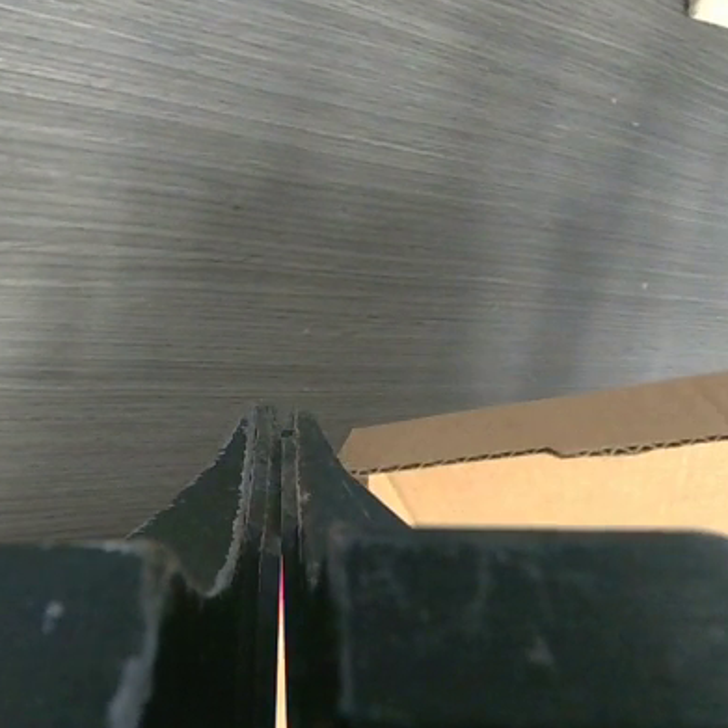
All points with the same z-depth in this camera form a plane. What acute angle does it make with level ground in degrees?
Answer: 39 deg
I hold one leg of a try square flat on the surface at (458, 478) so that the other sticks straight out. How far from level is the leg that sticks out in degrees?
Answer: 47 deg
